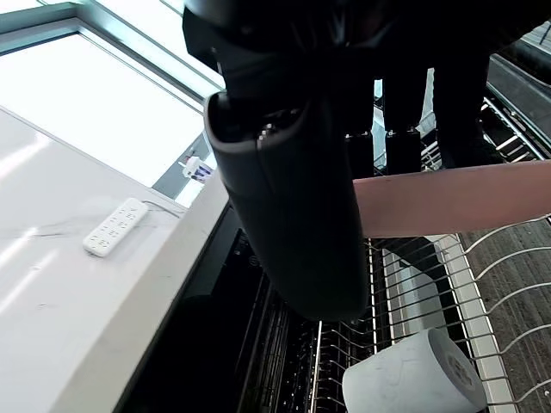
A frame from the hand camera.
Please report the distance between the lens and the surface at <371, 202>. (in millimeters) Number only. 99
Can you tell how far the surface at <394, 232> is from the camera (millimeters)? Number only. 102
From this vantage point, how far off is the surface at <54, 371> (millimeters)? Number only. 213
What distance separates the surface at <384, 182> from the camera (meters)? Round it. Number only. 0.10
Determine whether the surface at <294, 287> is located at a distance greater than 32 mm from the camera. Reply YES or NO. YES.
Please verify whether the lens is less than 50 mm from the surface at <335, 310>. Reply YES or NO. NO.
